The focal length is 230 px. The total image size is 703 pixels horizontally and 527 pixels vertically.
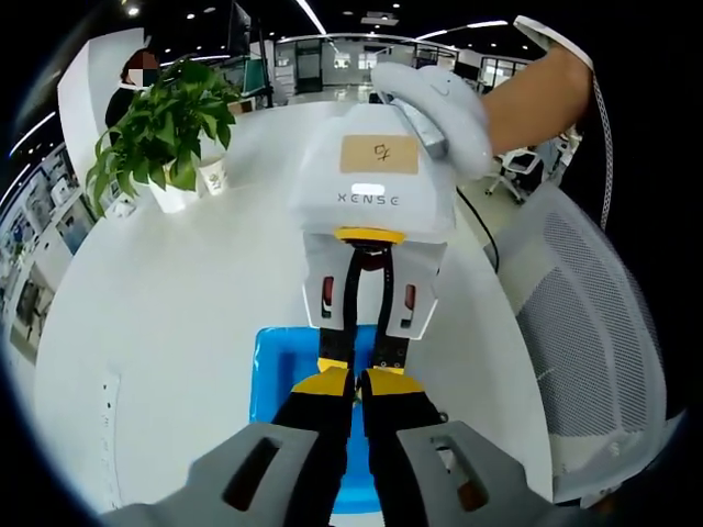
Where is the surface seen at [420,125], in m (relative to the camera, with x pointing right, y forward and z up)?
(0.024, 0.071, 0.050)

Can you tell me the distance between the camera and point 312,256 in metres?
0.14

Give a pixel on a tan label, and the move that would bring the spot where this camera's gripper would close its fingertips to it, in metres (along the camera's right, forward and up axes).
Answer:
(379, 154), offset (0.004, -0.047, 0.094)

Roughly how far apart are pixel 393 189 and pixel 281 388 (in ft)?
0.71

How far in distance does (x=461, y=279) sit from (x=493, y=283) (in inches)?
2.13

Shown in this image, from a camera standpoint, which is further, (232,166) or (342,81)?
(342,81)

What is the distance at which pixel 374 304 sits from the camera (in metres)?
0.28

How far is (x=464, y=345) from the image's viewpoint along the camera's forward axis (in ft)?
0.79

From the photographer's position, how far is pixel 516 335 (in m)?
0.24

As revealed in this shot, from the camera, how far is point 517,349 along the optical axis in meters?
0.23

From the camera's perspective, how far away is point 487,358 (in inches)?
8.89

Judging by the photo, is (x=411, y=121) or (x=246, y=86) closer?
(x=411, y=121)

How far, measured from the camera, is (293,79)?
154.55 inches

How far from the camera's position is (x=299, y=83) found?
4072mm

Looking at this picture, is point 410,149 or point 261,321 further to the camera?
point 261,321

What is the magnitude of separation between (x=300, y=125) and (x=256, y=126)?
0.24 meters

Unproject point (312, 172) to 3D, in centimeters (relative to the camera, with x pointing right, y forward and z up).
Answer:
(-1.4, 7.2, 3.1)

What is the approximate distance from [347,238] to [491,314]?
26.9 centimetres
